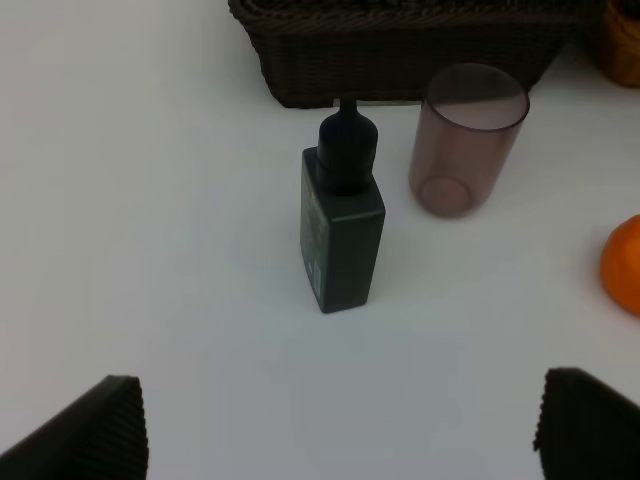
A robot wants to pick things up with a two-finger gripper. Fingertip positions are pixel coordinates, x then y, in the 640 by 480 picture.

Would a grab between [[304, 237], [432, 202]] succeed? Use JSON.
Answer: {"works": false, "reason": "misses"}

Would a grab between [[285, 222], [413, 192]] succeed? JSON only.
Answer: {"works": false, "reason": "slips"}

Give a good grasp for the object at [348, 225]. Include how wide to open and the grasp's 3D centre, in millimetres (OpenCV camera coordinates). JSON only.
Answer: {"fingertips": [[300, 177], [392, 160]], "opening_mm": 55, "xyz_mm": [12, -42, 343]}

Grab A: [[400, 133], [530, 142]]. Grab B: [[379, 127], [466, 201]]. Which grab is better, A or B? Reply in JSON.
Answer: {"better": "A", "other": "slips"}

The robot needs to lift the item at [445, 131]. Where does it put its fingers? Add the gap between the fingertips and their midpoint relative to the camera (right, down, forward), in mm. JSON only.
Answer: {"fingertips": [[402, 115], [531, 150]], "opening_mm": 90, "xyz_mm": [97, -76, 420]}

